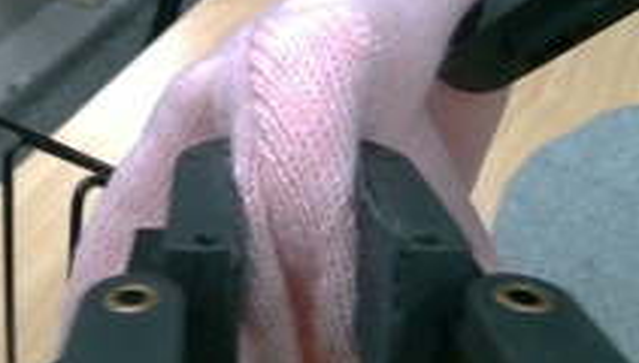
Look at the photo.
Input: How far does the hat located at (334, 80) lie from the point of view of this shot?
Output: It's 9.4 cm away.
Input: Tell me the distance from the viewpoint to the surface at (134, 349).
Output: About 6.0 cm.
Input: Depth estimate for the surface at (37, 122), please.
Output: 132.5 cm or so.
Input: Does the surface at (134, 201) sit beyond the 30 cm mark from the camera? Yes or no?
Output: no
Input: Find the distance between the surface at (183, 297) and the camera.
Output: 6.8 cm, roughly.
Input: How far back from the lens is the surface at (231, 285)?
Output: The surface at (231, 285) sits about 7.7 cm away.
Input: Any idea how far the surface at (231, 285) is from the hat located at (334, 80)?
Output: My estimate is 3.4 cm.
